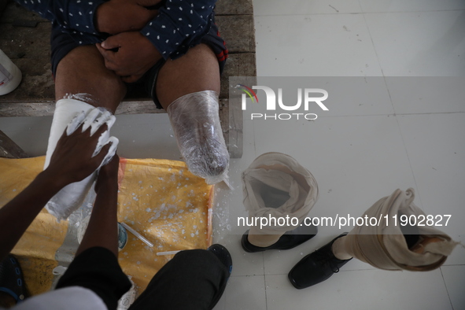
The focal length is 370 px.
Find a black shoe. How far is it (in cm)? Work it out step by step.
Location: (283, 240)
Edges: (242, 248), (317, 231)
Apparent span = √((317 - 242)² + (248 - 231)²) = 77 px
Actual span ≈ 21.3 cm
Depth = focal length · actual span / apparent span = 370 · 21.3 / 77 = 102.4 cm
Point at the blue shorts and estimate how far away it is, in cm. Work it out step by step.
Location: (149, 77)
Edges: (52, 49), (225, 61)
Apparent span = √((225 - 52)² + (61 - 49)²) = 173 px
Actual span ≈ 41.7 cm
Depth = focal length · actual span / apparent span = 370 · 41.7 / 173 = 89.2 cm
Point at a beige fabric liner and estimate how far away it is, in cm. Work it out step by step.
Location: (393, 238)
Edges: (344, 237), (455, 245)
Apparent span = √((455 - 344)² + (245 - 237)²) = 111 px
Actual span ≈ 22.9 cm
Depth = focal length · actual span / apparent span = 370 · 22.9 / 111 = 76.3 cm
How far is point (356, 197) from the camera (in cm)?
111.3
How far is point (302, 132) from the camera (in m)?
1.220
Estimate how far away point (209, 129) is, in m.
0.857
